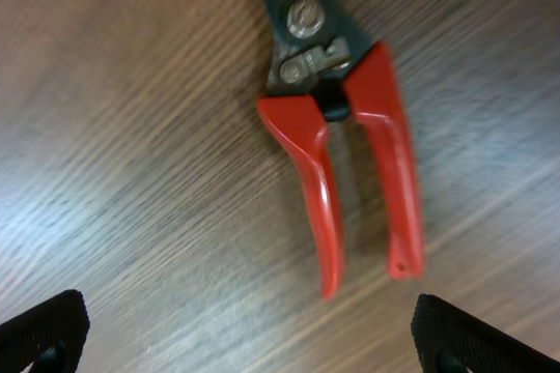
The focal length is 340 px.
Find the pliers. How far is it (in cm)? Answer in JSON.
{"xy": [331, 77], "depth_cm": 12.4}
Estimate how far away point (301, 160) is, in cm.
13.2
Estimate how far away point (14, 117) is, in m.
0.14
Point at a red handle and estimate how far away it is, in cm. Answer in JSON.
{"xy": [291, 117], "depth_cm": 12.7}
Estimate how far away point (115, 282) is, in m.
0.17
